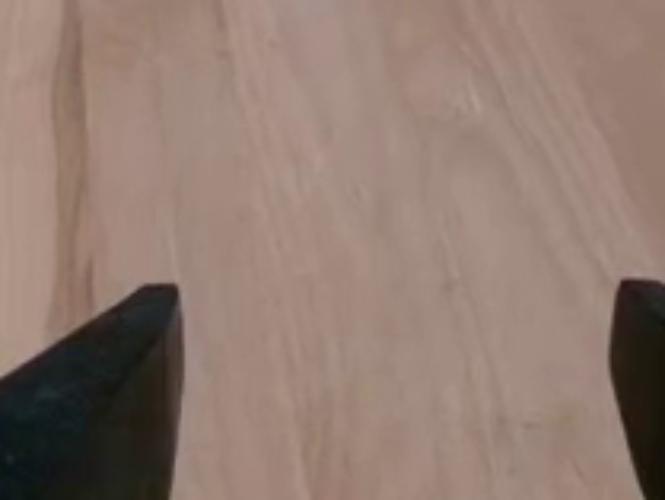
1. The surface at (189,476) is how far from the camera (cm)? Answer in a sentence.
The camera sees the surface at (189,476) at a depth of 23.8 cm.
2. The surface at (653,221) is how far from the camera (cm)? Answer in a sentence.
The camera sees the surface at (653,221) at a depth of 25.7 cm.
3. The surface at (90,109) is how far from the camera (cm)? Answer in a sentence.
The camera sees the surface at (90,109) at a depth of 30.3 cm.
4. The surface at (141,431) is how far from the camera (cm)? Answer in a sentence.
The camera sees the surface at (141,431) at a depth of 8.8 cm.
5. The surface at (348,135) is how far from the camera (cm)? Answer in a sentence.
The camera sees the surface at (348,135) at a depth of 28.4 cm.
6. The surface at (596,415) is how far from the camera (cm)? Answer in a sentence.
The camera sees the surface at (596,415) at a depth of 23.4 cm.
